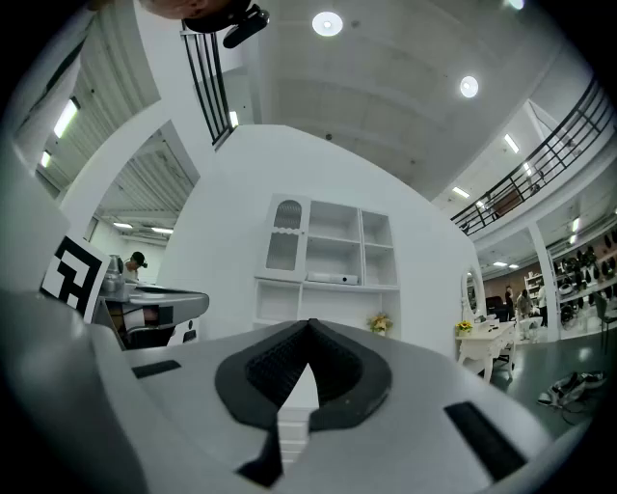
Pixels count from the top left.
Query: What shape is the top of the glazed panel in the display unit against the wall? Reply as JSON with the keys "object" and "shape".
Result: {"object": "top of the glazed panel", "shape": "arched"}
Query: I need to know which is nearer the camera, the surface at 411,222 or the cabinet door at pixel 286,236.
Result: The cabinet door at pixel 286,236.
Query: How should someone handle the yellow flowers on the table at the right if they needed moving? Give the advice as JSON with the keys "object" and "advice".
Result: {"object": "yellow flowers", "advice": "Hold them low down by the base, keep them upright and avoid squeezing the blooms."}
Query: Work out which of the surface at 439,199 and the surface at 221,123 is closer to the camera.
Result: The surface at 221,123.
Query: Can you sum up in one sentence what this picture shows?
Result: A fisheye view from a gripper looks across a bright, white-walled indoor space with a white shelf unit, a dressing table, flowers, upper-level railings and a few people in the background.
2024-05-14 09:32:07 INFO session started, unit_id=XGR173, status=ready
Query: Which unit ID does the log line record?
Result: XGR173
